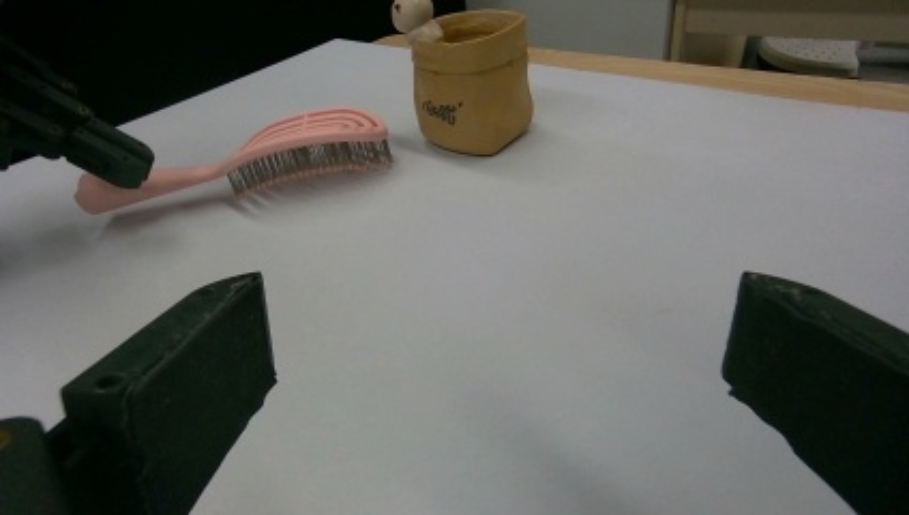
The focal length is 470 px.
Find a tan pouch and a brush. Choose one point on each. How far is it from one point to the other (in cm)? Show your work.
Tan pouch: pixel (472, 89), depth ≈ 28.9 cm
Brush: pixel (322, 142), depth ≈ 32.2 cm
Gap in the image plane ≈ 10.5 cm
Depth gap = 32.2 - 28.9 = 3.3 cm
Distance = √(gap in the image plane² + depth gap²) = √(10.5² + 3.3²) = 11.0 cm
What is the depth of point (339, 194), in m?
0.316
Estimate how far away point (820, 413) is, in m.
0.072
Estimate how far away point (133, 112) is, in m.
1.141
